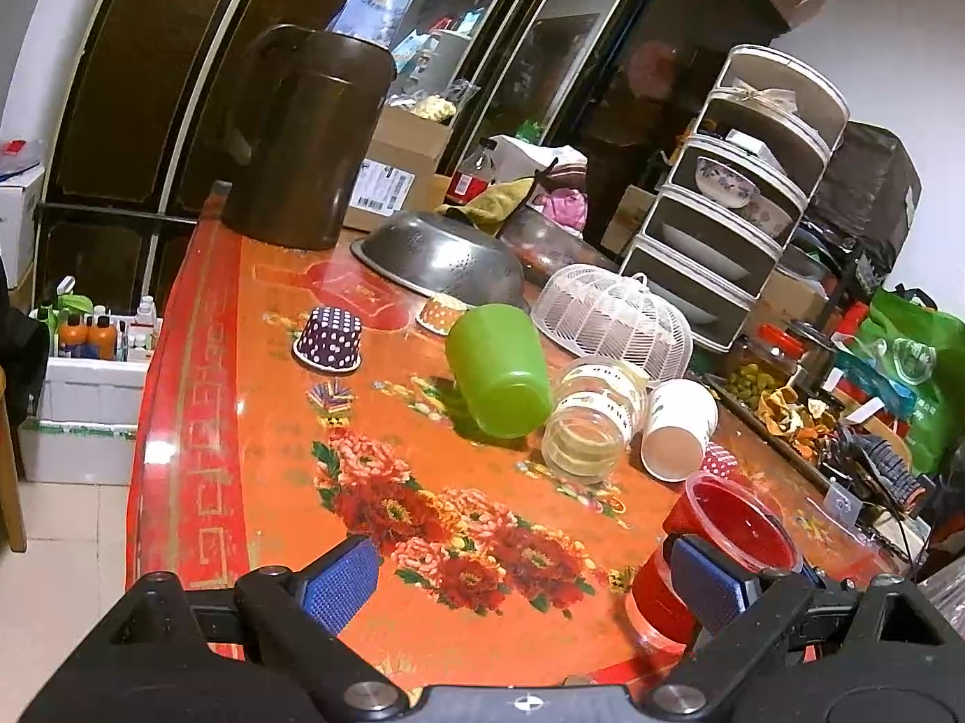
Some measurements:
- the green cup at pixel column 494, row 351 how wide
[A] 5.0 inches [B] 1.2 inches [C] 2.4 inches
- C
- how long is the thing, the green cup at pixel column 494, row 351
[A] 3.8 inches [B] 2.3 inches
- A
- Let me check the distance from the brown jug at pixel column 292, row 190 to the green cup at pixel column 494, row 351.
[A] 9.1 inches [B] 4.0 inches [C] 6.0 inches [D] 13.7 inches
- D
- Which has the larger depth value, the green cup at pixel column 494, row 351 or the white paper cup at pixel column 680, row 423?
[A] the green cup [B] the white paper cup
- B
